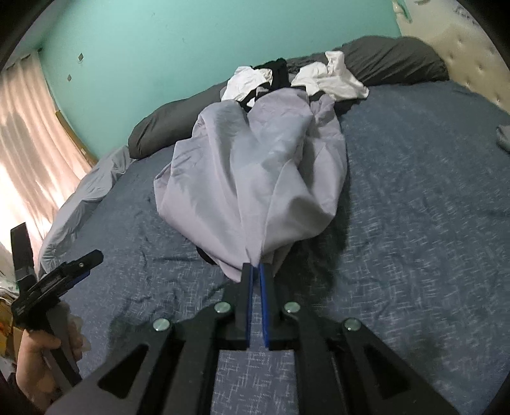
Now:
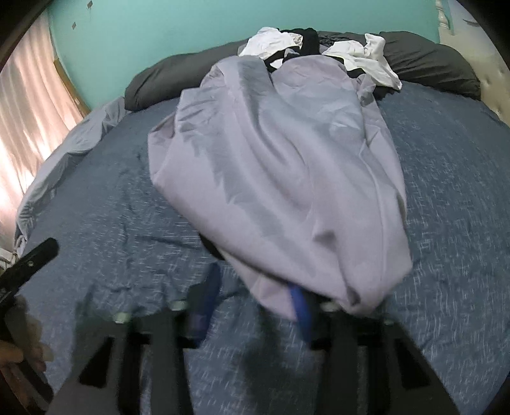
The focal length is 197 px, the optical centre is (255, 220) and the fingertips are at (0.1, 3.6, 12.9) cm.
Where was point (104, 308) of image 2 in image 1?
[129, 315]
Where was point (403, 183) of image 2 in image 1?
[338, 185]
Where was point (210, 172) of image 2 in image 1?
[189, 201]
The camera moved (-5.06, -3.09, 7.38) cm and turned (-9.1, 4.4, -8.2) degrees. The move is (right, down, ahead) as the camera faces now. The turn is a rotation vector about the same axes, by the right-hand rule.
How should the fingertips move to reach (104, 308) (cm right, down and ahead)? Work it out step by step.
Match in image 1: (129, 315)
Lens distortion: too large to triangulate
Estimated depth ≈ 18.8 cm
Right of the camera ≈ -20.6 cm
Down from the camera ≈ 12.0 cm
Offset = (right, down, depth) - fingertips = (-20.6, 12.0, 18.8) - (0.1, 3.6, 12.9) = (-20.7, 8.4, 5.9) cm
Between the fingers? no
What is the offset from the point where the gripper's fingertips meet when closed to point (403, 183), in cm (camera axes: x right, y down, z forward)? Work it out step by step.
Match in image 1: (338, 185)
Lens distortion: too large to triangulate
Estimated depth ≈ 15.1 cm
Right of the camera ≈ 14.6 cm
Down from the camera ≈ -3.7 cm
Offset = (right, down, depth) - fingertips = (14.6, -3.7, 15.1) - (0.1, 3.6, 12.9) = (14.5, -7.3, 2.2) cm
Between the fingers? no
